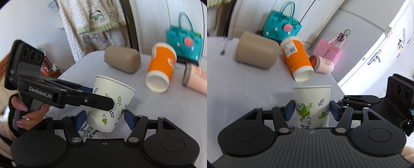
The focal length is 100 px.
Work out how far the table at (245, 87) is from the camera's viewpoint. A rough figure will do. Approximately 166 mm.
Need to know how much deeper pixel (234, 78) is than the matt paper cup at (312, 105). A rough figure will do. Approximately 31 mm.
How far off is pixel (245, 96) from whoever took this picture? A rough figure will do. Approximately 153 mm.
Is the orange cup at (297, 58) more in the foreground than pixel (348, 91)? Yep.
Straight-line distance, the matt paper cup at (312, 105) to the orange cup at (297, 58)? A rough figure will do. Approximately 165 mm.
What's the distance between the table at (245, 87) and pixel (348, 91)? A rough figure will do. Approximately 1257 mm.
